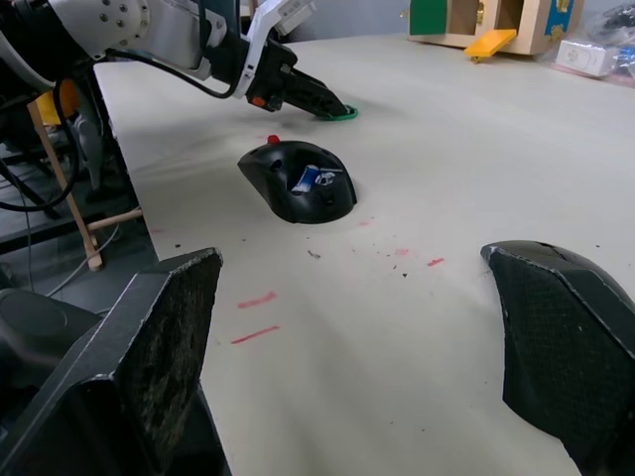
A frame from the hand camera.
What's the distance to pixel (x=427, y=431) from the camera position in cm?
about 14 centimeters
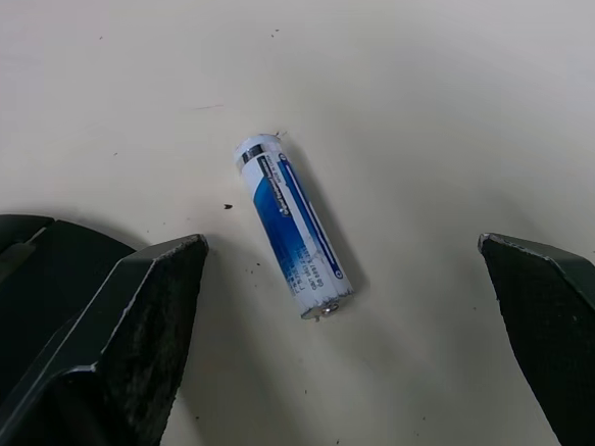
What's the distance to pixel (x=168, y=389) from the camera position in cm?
about 8 centimeters
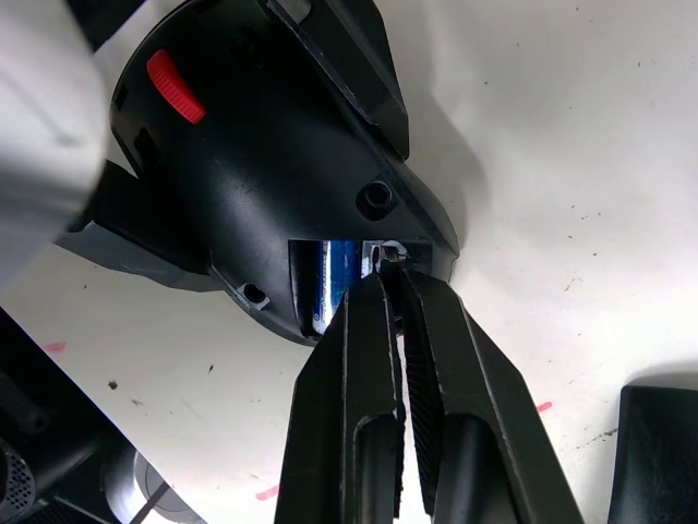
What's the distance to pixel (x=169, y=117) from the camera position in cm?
about 11 centimeters
